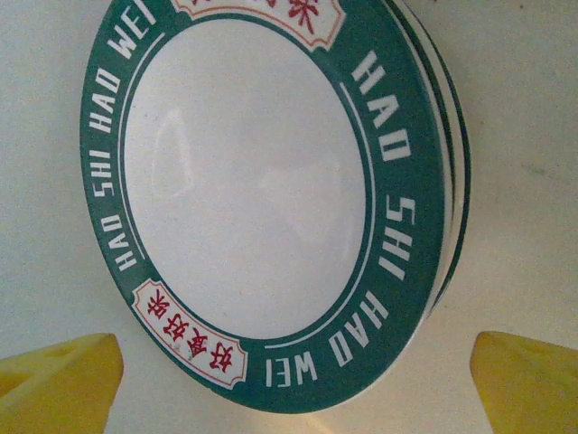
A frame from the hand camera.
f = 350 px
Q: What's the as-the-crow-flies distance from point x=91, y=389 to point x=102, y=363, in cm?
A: 0.6
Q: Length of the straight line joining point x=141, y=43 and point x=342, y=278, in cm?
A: 13.2
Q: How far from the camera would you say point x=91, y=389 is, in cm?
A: 8.2
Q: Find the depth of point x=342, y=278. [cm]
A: 12.3
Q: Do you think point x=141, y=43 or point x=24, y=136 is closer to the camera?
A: point x=141, y=43
